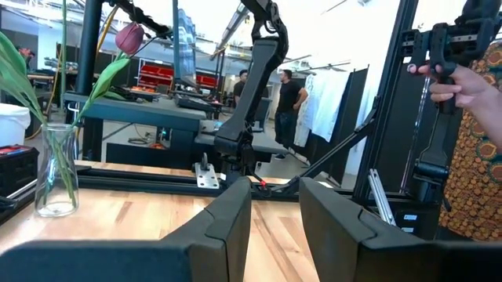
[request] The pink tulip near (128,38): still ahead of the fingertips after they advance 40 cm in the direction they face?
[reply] no
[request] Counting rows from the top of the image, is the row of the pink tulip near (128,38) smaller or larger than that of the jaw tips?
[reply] smaller
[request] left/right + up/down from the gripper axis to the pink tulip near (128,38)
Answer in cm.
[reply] left 19.3 cm, then up 7.4 cm
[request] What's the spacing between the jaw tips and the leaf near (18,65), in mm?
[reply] about 424 mm
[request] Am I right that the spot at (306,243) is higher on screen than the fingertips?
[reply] no
